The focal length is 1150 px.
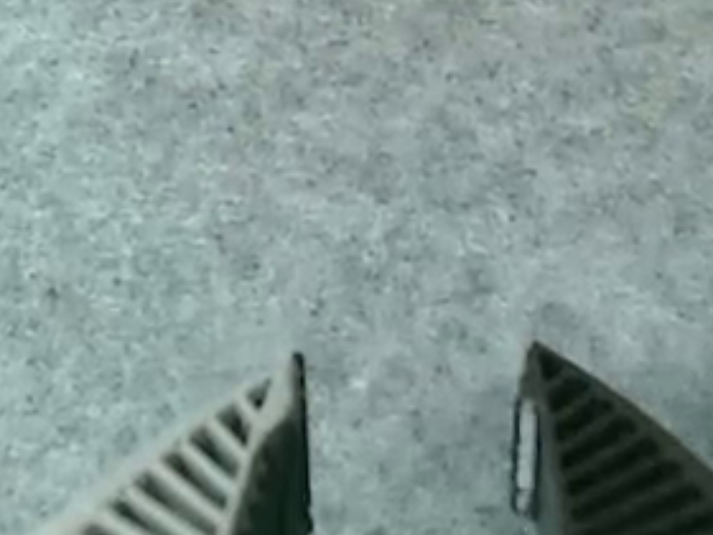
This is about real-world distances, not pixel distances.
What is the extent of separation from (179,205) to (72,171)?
0.02m

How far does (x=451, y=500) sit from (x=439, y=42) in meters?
0.09

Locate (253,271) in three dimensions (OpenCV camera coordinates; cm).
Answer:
(-1.8, 0.1, 20.8)

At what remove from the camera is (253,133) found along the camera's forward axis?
218 millimetres

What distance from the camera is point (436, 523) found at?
188 millimetres

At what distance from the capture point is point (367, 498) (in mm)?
191

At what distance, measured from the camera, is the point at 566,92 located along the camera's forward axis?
8.33 inches

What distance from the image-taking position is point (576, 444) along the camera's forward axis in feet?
0.37

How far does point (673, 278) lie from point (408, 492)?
0.06 meters

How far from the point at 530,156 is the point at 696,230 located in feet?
0.11

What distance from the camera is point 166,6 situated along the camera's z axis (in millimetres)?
231

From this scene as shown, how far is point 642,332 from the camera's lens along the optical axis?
194mm

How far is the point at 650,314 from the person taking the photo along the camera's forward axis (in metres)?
0.20

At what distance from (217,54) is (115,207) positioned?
0.119ft

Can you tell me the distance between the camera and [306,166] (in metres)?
0.21

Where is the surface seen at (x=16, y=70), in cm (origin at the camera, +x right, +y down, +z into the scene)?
(-6.7, -3.9, 23.0)

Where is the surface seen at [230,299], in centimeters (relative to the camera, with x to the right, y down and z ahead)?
(-2.2, 0.6, 20.7)

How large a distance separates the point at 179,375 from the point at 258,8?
0.07m
